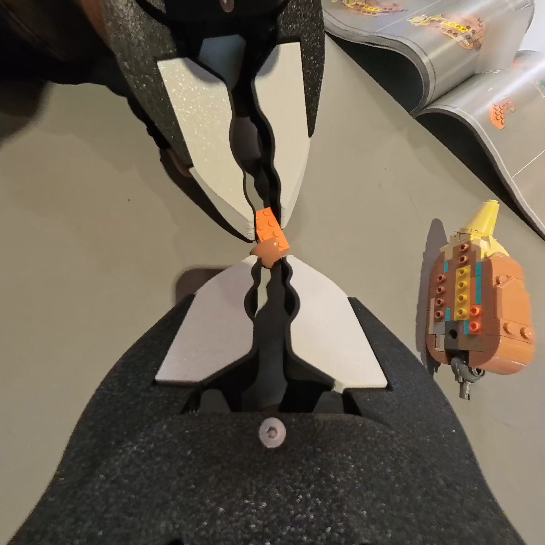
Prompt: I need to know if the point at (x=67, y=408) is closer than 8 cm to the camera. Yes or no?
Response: No

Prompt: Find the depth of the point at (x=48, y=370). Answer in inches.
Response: 5.1 in

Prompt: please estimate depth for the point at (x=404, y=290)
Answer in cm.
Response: 15.8 cm

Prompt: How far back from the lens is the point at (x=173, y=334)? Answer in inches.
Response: 3.0 in

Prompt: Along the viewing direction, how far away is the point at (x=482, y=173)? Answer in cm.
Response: 18.9 cm

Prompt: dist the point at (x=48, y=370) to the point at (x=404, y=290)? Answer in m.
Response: 0.225 m

